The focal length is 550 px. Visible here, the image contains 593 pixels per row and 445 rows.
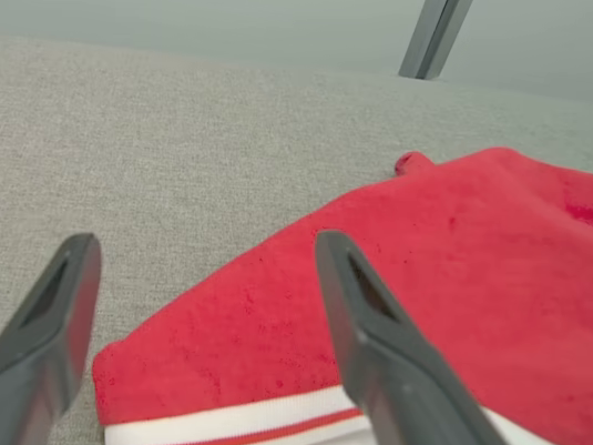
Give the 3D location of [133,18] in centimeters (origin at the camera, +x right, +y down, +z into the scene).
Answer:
(-20.6, -25.8, 65.6)

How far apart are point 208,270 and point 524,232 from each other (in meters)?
0.131

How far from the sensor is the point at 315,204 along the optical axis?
0.991ft

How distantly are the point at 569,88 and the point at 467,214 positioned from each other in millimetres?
721

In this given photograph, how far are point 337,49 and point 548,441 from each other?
2.079 ft

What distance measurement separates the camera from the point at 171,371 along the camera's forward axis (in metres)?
0.184

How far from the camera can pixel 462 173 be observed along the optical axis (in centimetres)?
23.8

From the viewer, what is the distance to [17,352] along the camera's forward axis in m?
0.074

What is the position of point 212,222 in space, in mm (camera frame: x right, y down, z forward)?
(-43, 1, 275)

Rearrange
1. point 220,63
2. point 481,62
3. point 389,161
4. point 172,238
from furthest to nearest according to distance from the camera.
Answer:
point 481,62, point 220,63, point 389,161, point 172,238

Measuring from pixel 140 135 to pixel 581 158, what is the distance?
307 millimetres

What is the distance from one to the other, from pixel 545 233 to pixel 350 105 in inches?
8.40

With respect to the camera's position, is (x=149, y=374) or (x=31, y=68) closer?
(x=149, y=374)

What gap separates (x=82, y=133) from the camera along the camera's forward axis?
0.310 meters

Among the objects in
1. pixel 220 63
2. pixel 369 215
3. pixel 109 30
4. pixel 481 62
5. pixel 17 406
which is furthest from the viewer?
pixel 481 62

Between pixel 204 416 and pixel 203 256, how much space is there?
0.302 ft

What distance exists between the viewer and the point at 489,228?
22.1 centimetres

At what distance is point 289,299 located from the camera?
20.2 centimetres

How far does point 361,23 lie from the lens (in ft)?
2.334

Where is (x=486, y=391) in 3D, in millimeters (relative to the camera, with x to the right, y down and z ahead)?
(55, 50, 176)

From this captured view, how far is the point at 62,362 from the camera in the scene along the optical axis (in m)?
0.080

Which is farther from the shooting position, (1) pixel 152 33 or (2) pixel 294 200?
(1) pixel 152 33

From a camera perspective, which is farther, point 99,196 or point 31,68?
point 31,68
